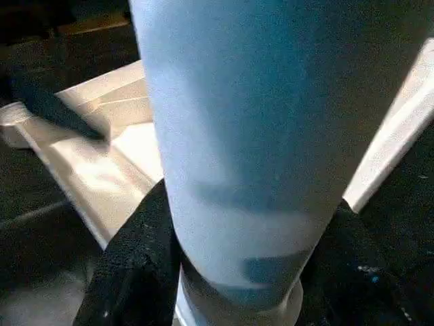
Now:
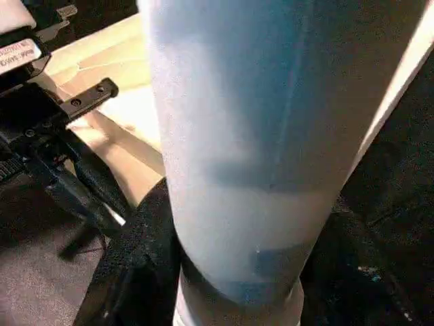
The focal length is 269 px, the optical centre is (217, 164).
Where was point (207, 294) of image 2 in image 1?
on the gripper
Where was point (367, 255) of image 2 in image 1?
on the gripper
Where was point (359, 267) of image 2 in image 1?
on the gripper
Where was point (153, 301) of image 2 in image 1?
on the gripper
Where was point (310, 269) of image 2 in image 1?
on the gripper
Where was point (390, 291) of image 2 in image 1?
on the gripper
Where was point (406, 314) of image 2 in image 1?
on the gripper
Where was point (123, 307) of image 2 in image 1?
on the gripper
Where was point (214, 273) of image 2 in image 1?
moved
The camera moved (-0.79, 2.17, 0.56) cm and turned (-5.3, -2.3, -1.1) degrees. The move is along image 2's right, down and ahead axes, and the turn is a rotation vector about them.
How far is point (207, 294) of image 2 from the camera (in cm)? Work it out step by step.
Same point in image 1: it moves with the camera, so can't triangulate
Estimated depth ~ 7.9 cm
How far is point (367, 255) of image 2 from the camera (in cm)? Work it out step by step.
Same point in image 1: it moves with the camera, so can't triangulate
Estimated depth ~ 6.3 cm
